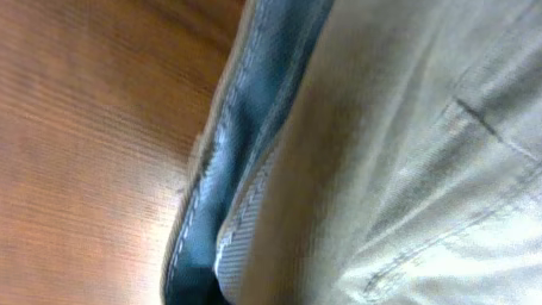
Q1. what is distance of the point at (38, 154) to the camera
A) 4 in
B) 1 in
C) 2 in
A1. A

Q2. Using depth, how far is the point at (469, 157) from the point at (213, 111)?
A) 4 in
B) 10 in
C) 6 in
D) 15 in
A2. A

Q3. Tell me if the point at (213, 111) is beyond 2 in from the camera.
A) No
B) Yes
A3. B

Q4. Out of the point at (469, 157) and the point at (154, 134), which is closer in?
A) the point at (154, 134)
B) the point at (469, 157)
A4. A

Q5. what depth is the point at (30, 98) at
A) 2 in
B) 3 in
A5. B

